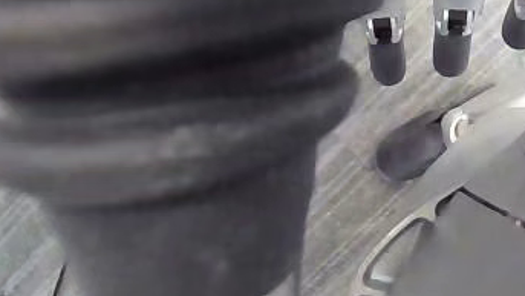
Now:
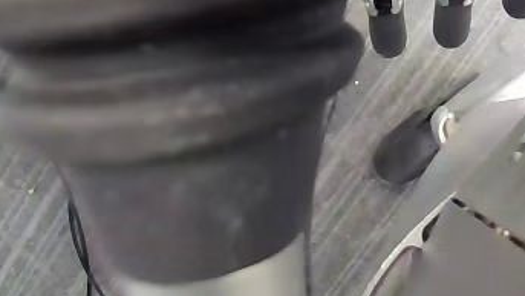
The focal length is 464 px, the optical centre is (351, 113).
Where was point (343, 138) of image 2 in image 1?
[349, 127]
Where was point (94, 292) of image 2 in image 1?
hidden
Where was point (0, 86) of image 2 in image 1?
hidden
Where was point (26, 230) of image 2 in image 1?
hidden
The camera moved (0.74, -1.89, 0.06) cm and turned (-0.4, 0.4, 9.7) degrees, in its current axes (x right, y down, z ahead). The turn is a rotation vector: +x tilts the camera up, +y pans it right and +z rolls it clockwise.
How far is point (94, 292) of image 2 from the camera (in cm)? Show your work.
Match in image 1: hidden, so can't triangulate
Estimated depth: about 67.0 cm
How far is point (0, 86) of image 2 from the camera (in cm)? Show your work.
Match in image 1: hidden, so can't triangulate
Estimated depth: about 64.9 cm
